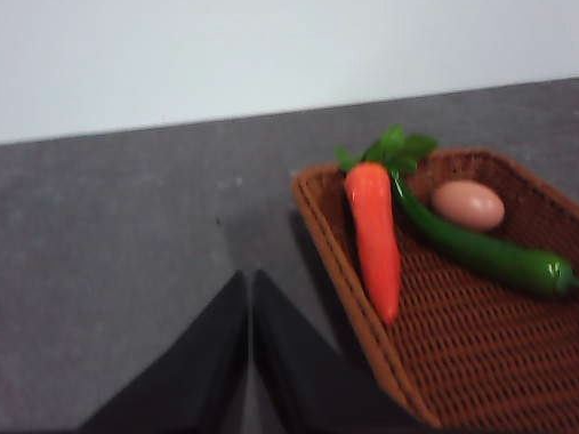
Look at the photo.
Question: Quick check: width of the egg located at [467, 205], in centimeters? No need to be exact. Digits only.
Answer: 4

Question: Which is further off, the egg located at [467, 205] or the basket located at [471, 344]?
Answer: egg

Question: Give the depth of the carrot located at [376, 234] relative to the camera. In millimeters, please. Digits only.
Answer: 389

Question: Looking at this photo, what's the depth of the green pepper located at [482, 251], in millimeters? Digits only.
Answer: 384

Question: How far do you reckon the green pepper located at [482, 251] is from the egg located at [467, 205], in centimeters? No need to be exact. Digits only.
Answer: 5

